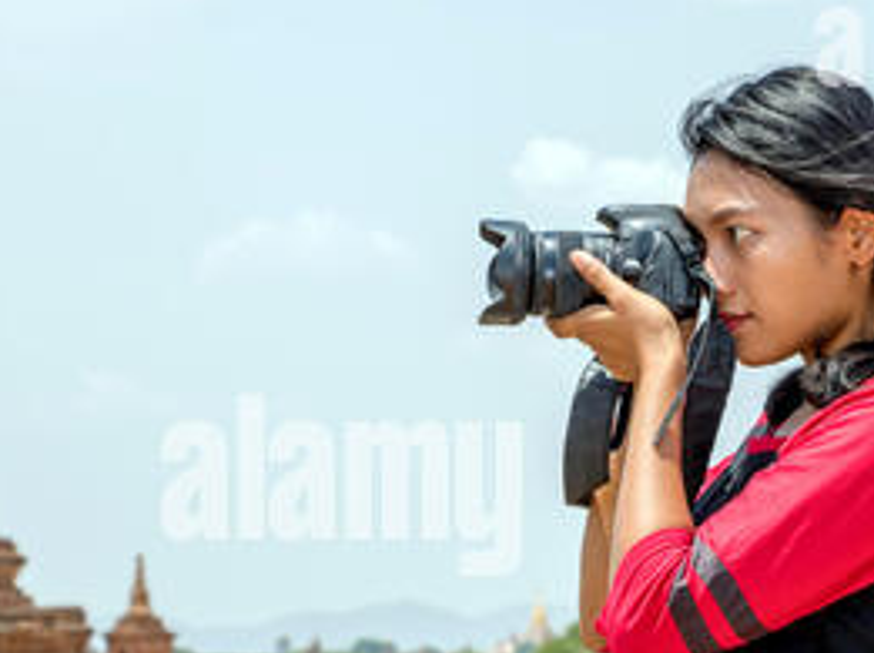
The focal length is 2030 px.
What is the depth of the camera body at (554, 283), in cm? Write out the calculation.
Edge pixels: (487, 266), (705, 259)
Real span ≈ 26.8 cm
Span in pixels = √((705 - 487)² + (266 - 259)²) = 218 px
Depth = focal length · real span / span in pixels = 2030 · 26.8 / 218 = 249.6 cm
